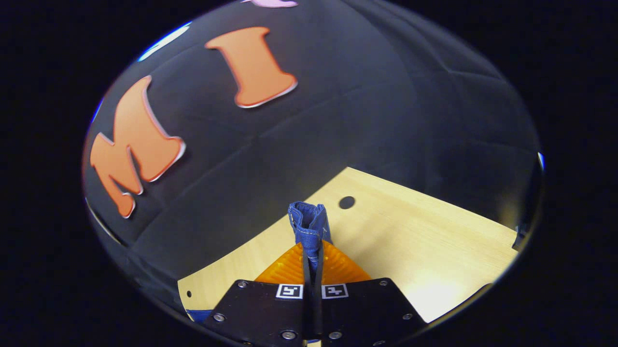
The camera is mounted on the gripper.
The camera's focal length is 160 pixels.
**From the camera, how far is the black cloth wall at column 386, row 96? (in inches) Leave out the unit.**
14

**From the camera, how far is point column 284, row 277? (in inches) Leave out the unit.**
3

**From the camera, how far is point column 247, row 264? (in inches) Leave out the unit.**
11

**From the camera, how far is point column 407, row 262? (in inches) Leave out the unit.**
6

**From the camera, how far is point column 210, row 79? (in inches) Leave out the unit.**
7

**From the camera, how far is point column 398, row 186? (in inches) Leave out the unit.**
12

